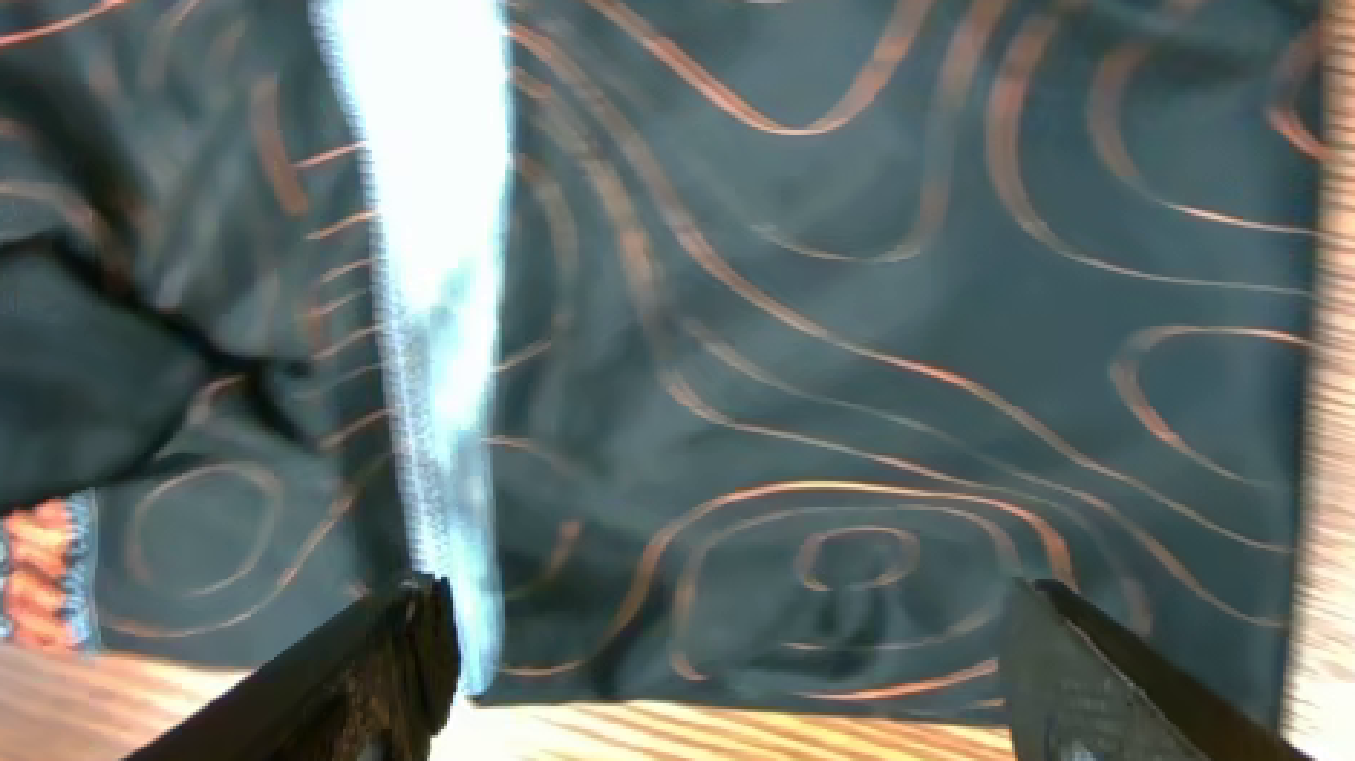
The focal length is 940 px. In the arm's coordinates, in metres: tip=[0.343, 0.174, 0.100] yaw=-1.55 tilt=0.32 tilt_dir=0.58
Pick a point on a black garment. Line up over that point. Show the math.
Black garment: at (903, 312)
Going straight down, the gripper lands at: (816, 361)
Offset right in the image: about 0.018 m
Offset up in the image: about 0.012 m
Image right, in the arm's axes = (cos(yaw), sin(yaw)) = (cos(-1.55), sin(-1.55)) = (0.021, -1.000)
Image up, in the arm's axes = (-sin(yaw), cos(yaw)) = (1.000, 0.021)
Move = offset right * image right + offset up * image up = 0.018 * (0.021, -1.000) + 0.012 * (1.000, 0.021) = (0.012, -0.018) m
New position = tip + move = (0.343, 0.174) + (0.012, -0.018) = (0.355, 0.156) m
Distance to move = sqrt(0.012^2 + (-0.018)^2) = 0.022 m
Lined up to begin with (within 0.02 m)? 0.022 >= 0.02, so no
